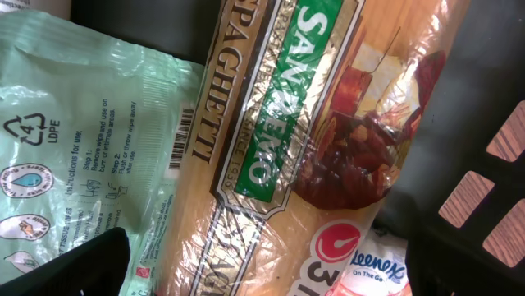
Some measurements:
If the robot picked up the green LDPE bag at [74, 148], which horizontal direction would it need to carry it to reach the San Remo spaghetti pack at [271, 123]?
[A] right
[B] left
A
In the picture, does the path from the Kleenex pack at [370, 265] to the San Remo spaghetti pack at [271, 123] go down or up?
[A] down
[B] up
B
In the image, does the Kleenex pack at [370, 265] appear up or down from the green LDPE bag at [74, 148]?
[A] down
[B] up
A
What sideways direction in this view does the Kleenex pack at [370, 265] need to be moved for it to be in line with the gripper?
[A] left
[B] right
A
